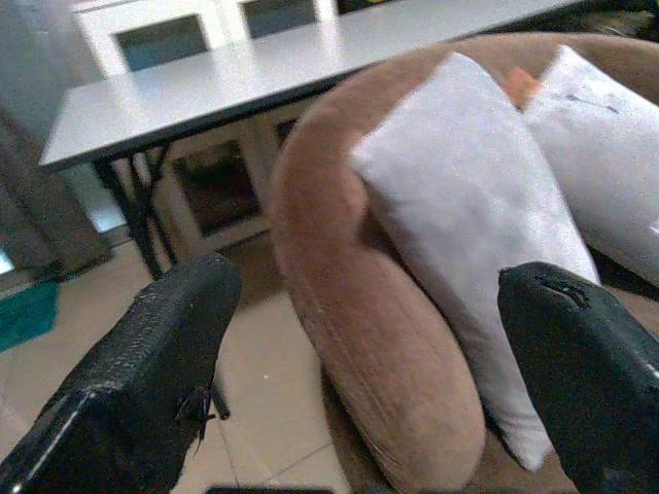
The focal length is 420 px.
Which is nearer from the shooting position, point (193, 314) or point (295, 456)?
point (193, 314)

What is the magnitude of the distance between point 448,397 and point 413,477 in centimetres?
8.7

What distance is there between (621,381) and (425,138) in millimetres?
354

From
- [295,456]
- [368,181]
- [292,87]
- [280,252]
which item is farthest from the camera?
[295,456]

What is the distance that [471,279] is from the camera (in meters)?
0.40

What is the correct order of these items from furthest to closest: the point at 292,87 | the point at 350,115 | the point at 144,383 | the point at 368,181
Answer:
the point at 292,87
the point at 350,115
the point at 368,181
the point at 144,383

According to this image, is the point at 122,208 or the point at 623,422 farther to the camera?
the point at 122,208

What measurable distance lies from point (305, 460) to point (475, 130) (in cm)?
81.0

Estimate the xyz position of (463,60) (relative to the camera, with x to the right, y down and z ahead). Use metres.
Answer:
(0.151, -0.216, 0.488)

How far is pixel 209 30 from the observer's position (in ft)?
3.99

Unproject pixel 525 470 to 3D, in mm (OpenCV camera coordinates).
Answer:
(221, 260, 482)

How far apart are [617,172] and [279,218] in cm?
45.6

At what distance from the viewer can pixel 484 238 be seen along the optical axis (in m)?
0.39

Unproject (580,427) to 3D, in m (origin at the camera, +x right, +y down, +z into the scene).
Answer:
(0.044, 0.032, 0.074)

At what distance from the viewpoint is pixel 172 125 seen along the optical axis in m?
0.65

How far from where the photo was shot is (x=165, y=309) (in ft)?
0.23

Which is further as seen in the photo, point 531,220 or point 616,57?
point 616,57

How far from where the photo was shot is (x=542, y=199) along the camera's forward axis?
1.381 feet

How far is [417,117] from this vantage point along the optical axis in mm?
406

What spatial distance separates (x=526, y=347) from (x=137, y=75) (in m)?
1.21

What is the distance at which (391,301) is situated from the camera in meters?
0.42

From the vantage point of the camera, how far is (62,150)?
0.64 meters

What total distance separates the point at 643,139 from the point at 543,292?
0.64 meters
